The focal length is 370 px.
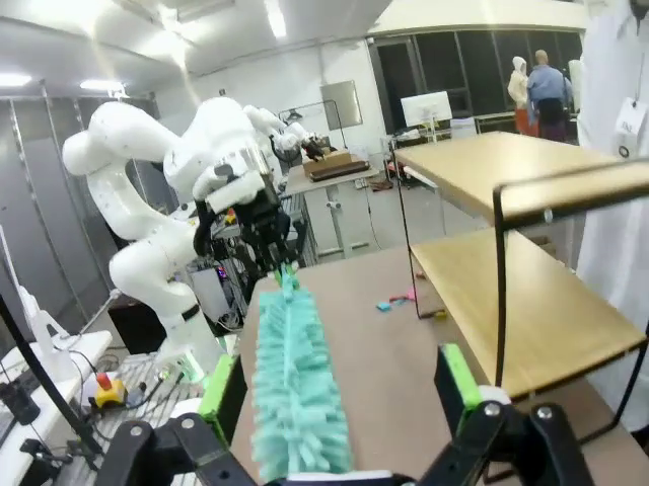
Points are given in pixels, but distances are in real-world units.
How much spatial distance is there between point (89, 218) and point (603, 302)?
475.6 cm

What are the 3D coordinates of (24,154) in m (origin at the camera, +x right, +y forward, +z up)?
(-3.012, 2.688, 0.977)

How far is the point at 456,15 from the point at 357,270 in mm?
6101

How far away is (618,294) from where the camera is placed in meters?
0.50

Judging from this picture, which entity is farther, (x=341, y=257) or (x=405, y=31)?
(x=405, y=31)

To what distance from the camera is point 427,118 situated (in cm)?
551.4

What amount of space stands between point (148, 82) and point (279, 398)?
5690 mm

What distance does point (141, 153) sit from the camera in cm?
70.6

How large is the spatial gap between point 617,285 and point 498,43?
22.459ft

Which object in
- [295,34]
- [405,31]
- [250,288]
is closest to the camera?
[250,288]

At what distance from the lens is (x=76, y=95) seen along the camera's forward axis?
351.8 cm

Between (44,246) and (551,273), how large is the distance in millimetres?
4032

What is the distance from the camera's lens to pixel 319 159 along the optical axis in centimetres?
253.3

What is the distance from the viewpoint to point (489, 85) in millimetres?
5939

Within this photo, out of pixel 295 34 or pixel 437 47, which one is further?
pixel 437 47

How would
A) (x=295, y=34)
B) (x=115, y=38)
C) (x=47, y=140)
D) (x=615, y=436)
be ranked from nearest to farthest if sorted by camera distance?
(x=615, y=436) < (x=115, y=38) < (x=47, y=140) < (x=295, y=34)

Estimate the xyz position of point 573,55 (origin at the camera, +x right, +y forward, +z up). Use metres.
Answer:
(4.800, 5.148, 3.798)

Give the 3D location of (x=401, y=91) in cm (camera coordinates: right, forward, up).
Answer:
(137.0, 605.5, 287.9)

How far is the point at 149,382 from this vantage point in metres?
0.92

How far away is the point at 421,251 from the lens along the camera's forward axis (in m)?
0.63

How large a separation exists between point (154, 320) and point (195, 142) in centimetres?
194.8

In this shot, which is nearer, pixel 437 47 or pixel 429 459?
pixel 429 459

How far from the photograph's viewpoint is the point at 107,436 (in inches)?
28.48
